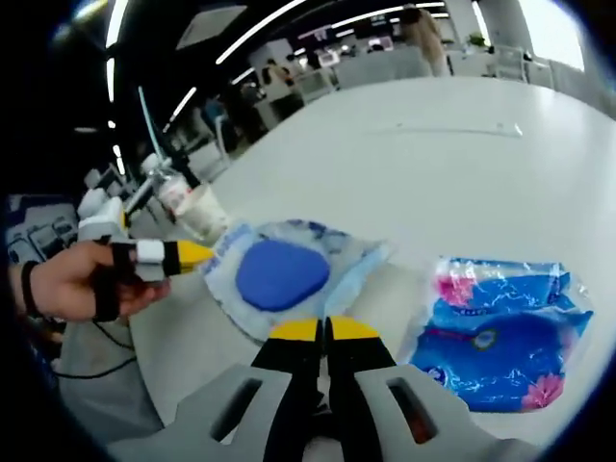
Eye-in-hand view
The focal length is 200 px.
What is the depth value of point <443, 282> (centimetres)?
Its depth is about 12.6 cm.
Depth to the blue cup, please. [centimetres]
I don't see the blue cup anywhere in the frame.
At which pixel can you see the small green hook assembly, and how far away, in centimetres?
I can't find the small green hook assembly in this picture.
So how far away from us is the bottle in this picture (centimetres)?
Roughly 26.2 cm from the viewpoint.
what depth is the cup at
[centimetres]
The cup sits about 24.2 cm away.
What is the distance between the camera and point <447, 230> (centimetres)?
15.3 cm, roughly.
